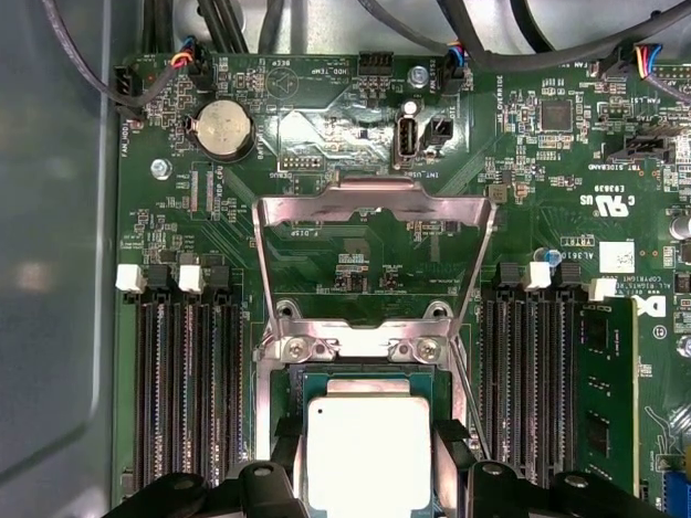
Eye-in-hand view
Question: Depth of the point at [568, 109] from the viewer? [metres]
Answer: 0.163 m or so.

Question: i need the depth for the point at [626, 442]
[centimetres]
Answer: Looks like 12.9 cm.

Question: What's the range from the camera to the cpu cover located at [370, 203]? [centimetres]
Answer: 15.9 cm, roughly.

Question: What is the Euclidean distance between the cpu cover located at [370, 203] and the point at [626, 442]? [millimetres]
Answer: It's about 110 mm.

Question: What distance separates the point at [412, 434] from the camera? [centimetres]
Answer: It's roughly 14.6 cm from the lens.

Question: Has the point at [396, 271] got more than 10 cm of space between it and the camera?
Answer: yes

